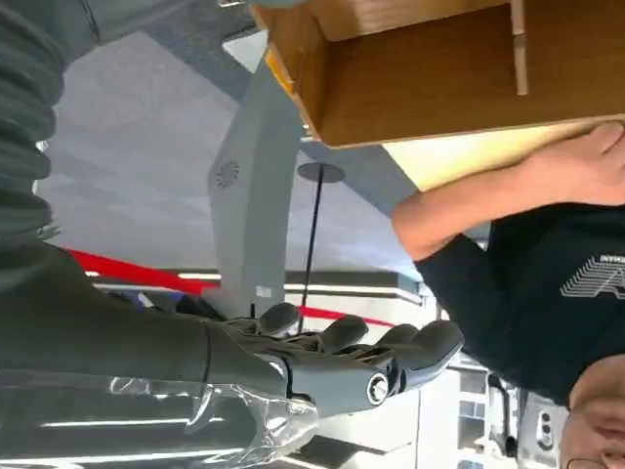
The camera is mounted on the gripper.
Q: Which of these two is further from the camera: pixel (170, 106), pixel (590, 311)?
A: Pixel (170, 106)
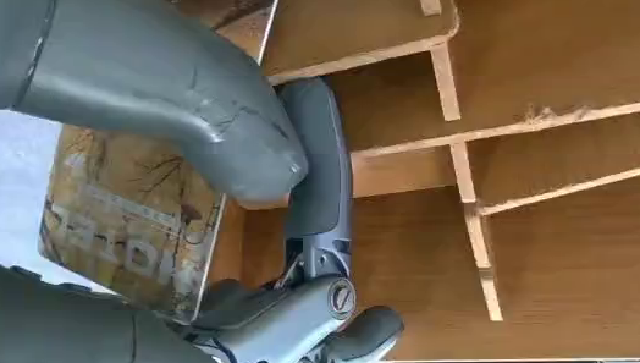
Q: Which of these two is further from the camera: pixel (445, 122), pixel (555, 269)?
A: Pixel (555, 269)
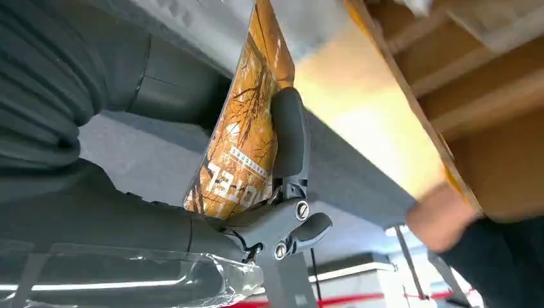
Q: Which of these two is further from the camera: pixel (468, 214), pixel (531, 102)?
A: Pixel (468, 214)
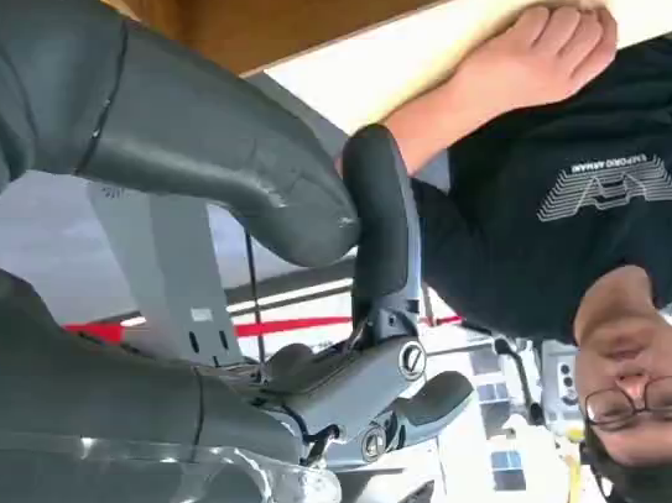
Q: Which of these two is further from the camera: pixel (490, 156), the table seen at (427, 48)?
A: Pixel (490, 156)
